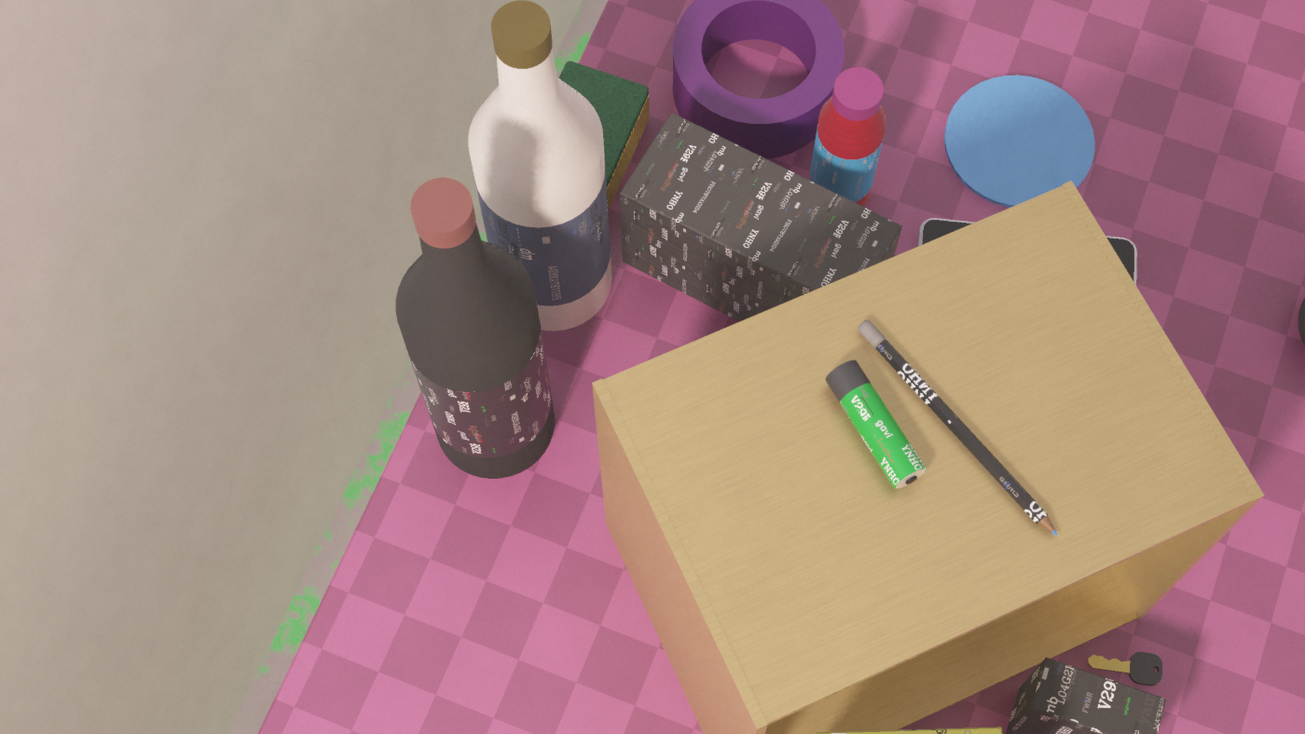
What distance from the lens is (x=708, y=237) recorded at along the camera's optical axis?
3.569 ft

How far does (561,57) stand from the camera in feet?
6.59

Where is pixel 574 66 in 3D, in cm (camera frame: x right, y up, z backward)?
(-5.2, 20.0, -120.0)

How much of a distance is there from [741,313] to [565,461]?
148 mm

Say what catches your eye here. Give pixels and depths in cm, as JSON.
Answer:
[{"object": "pencil", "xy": [956, 426], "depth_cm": 88.5}]

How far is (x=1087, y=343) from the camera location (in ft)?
2.98

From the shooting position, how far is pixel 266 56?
49.73 inches

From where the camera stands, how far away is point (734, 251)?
108.6 cm

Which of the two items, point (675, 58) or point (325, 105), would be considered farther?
point (325, 105)

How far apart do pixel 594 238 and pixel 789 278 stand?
119 mm

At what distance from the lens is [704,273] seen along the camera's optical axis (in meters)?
1.14

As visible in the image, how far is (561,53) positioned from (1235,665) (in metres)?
1.16

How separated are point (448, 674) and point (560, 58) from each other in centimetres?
106.2

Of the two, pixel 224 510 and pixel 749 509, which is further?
pixel 224 510

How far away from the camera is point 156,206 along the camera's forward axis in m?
1.18

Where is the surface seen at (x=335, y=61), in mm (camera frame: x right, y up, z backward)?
(-244, 236, -1389)

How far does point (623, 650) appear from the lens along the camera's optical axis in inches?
43.02

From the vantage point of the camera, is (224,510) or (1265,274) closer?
(1265,274)
